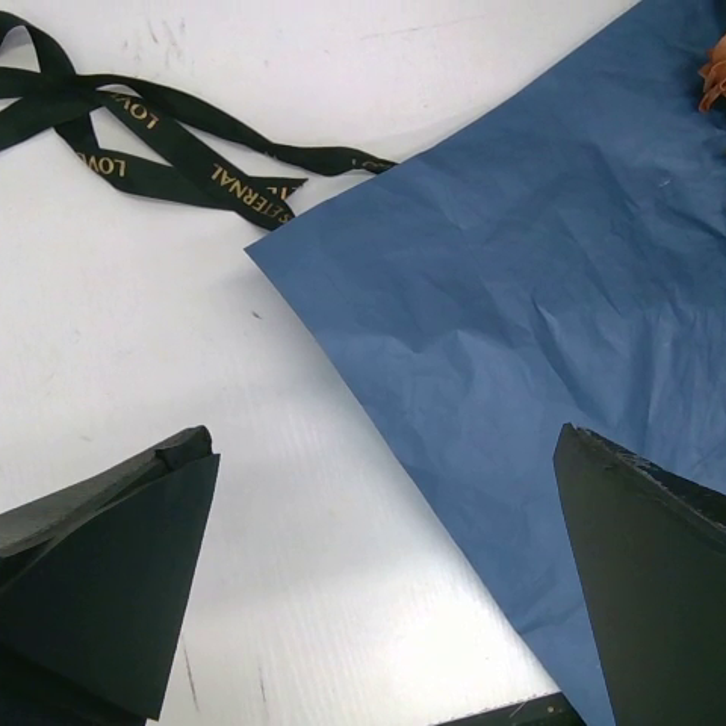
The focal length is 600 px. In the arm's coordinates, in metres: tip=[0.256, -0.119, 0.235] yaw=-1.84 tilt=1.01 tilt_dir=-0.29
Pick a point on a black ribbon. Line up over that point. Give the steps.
Black ribbon: at (58, 97)
Going straight down, the gripper lands at: (375, 444)
Error right in the picture ≈ -0.208 m
Error up in the picture ≈ 0.224 m
Picture right, in the arm's axes = (cos(yaw), sin(yaw)) = (cos(-1.84), sin(-1.84)) = (-0.266, -0.964)
Picture up, in the arm's axes = (-sin(yaw), cos(yaw)) = (0.964, -0.266)
Move = error right · picture right + error up · picture up = -0.208 · (-0.266, -0.964) + 0.224 · (0.964, -0.266) = (0.271, 0.141) m
Target = tip + move = (0.256, -0.119) + (0.271, 0.141) = (0.527, 0.022) m
Distance to move = √(0.271² + 0.141²) = 0.305 m
Lined up before the move (within 0.02 m)? 0.305 ≥ 0.02, so no
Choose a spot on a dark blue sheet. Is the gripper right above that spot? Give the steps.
Dark blue sheet: at (551, 271)
Going straight down, the gripper lands at: (375, 444)
Error right in the picture ≈ 0.109 m
Error up in the picture ≈ 0.107 m
Picture right, in the arm's axes = (cos(yaw), sin(yaw)) = (cos(-1.84), sin(-1.84)) = (-0.266, -0.964)
Picture up, in the arm's axes = (-sin(yaw), cos(yaw)) = (0.964, -0.266)
Move = error right · picture right + error up · picture up = 0.109 · (-0.266, -0.964) + 0.107 · (0.964, -0.266) = (0.074, -0.134) m
Target = tip + move = (0.256, -0.119) + (0.074, -0.134) = (0.330, -0.253) m
Distance to move = √(0.074² + (-0.134)²) = 0.153 m
Lined up (within 0.02 m)? 0.153 ≥ 0.02, so no
